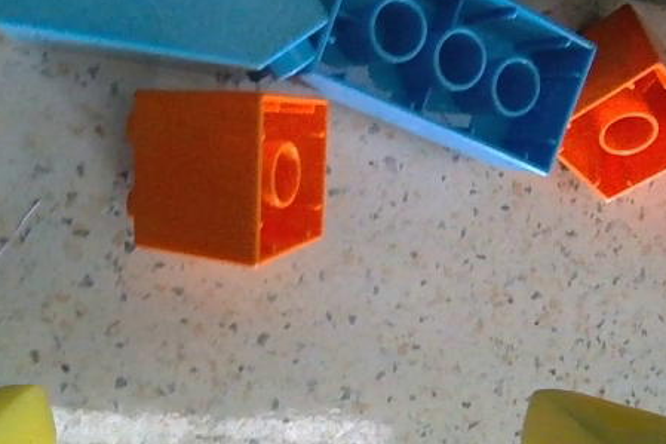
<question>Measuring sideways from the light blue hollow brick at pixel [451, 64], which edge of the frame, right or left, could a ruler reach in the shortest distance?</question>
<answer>right</answer>
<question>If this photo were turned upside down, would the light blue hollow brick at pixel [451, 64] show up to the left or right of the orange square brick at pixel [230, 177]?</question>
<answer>left</answer>
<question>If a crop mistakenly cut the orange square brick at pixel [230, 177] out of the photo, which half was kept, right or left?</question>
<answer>right</answer>
